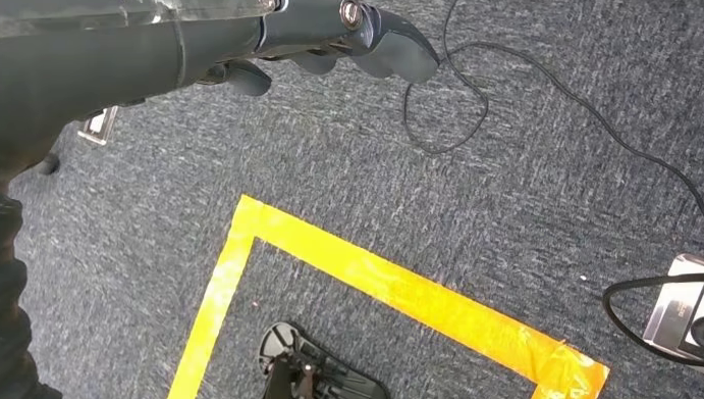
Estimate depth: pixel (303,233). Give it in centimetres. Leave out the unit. 69.0
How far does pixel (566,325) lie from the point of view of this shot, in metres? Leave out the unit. 0.538
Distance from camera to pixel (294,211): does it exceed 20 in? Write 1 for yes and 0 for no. 1
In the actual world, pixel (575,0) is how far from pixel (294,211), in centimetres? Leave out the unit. 48.0
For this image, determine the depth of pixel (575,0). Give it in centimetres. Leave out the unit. 57.3
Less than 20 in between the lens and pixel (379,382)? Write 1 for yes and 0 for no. 0
